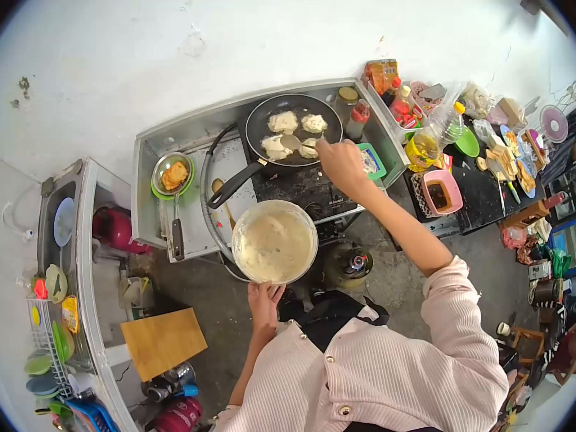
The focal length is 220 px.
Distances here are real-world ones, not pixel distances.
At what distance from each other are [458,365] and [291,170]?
1.807 ft

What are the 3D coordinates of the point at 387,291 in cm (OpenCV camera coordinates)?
(65.0, 48.8, 127.7)

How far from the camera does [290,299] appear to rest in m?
1.260

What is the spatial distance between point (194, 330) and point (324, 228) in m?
0.964

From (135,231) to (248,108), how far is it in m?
0.492

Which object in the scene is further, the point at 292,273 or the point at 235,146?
the point at 235,146

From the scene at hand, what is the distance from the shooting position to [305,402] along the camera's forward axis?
0.552ft

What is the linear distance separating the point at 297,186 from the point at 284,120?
0.203 m

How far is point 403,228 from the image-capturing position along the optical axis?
12.48 inches

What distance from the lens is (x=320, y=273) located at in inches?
48.77

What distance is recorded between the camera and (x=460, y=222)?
60.8 cm

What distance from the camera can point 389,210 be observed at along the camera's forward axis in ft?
1.069

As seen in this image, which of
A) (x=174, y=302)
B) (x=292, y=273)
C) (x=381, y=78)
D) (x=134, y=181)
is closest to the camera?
(x=292, y=273)

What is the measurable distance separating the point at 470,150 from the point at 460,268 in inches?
26.48

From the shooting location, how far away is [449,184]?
0.605 m

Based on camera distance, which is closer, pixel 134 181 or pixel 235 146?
pixel 134 181

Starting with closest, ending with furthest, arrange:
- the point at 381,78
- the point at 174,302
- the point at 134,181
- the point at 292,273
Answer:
1. the point at 292,273
2. the point at 134,181
3. the point at 381,78
4. the point at 174,302

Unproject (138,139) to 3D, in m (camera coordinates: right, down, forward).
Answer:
(-0.503, -0.265, 0.592)

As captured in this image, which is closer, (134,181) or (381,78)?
(134,181)

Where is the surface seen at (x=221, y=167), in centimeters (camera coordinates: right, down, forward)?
(-22.9, -16.9, 73.2)

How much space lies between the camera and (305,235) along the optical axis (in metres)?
0.521

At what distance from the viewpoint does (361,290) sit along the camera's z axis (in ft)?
4.227

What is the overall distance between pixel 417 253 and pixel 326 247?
0.918 metres
